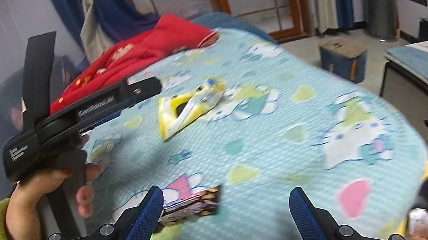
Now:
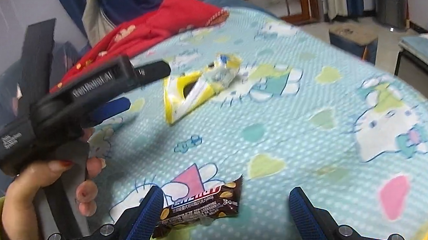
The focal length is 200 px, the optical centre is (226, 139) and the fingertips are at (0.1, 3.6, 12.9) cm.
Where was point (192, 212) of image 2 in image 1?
[181, 211]
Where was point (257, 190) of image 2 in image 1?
[234, 193]
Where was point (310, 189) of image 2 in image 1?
[278, 192]
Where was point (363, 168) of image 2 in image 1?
[325, 174]
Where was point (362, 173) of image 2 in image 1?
[324, 179]
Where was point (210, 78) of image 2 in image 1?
[198, 99]
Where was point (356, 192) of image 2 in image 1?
[317, 194]
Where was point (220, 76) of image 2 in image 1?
[207, 98]
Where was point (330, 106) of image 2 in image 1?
[302, 122]
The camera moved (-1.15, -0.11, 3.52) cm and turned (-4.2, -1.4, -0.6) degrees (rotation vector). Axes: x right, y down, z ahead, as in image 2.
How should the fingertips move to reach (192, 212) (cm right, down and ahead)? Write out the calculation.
Same point in image 1: (181, 211)
Lens distortion: too large to triangulate
Estimated depth ≈ 13.3 cm
Right of the camera ≈ -2.4 cm
Down from the camera ≈ 5.2 cm
Offset = (right, down, depth) - fingertips = (-2.4, 5.2, 13.3) - (0.1, 3.6, 12.9) = (-2.5, 1.6, 0.4) cm
Between the fingers? maybe
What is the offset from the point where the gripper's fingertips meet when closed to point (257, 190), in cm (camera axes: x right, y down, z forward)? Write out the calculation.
Same point in image 1: (234, 193)
Lens distortion: small
Without the rotation = (234, 193) rotated by (4.2, 1.4, 0.6) degrees = (238, 178)
Disparity in x = 238 - 257 = -19 px
Pixels from centre = 238 - 226 = 12 px
Depth = (focal length * move right - pixels from centre * move ahead) / disparity = (200 * (-1.15) - 12 * 3.52) / (-19) = (-230 - 42.24) / (-19) = -272.24 / (-19) = 14.3 cm
Right of the camera ≈ 2.3 cm
Down from the camera ≈ 3.8 cm
Offset = (right, down, depth) - fingertips = (2.3, 3.8, 14.3) - (0.1, 3.6, 12.9) = (2.2, 0.2, 1.4) cm
Between the fingers? maybe
